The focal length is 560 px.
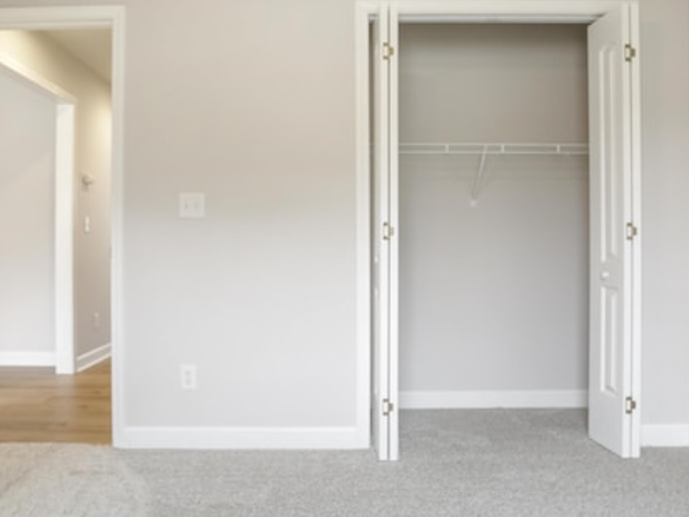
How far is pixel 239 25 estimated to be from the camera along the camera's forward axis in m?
2.79

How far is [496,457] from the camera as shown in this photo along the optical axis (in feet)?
8.69

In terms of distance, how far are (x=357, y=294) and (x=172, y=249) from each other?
95 cm

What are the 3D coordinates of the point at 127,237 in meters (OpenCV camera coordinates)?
(-1.09, -0.10, 2.73)

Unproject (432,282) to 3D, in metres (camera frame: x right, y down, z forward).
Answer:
(0.55, 0.16, 3.59)

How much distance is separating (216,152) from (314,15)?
0.83m

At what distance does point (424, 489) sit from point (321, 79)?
6.38ft

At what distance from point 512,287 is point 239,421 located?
6.25ft

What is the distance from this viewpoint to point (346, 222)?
2791 millimetres

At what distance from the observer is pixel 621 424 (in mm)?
2681

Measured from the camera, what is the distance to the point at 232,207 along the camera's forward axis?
9.09ft

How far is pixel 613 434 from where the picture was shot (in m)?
2.75

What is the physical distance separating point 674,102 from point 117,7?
2.80 meters

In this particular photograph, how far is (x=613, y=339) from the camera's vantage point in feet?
9.08

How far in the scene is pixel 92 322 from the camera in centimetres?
484

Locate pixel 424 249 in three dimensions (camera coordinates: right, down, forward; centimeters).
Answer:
(50, -5, 359)

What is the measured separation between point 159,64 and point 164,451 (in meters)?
1.91

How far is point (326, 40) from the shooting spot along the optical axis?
2802mm
